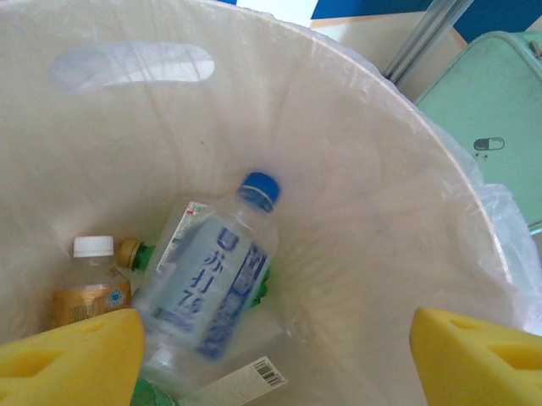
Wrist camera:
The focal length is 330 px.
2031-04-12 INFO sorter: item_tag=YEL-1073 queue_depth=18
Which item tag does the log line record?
The log line records the item tag YEL-1073.
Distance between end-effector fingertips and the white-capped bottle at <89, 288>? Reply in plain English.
223 millimetres, roughly.
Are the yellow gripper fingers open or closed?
The gripper is open, with a wide gap between its yellow fingers.
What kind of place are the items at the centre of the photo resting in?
They are inside a large, pale container lined with a clear plastic bag.
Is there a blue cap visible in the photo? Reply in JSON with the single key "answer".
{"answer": "yes"}
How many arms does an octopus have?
Eight arms
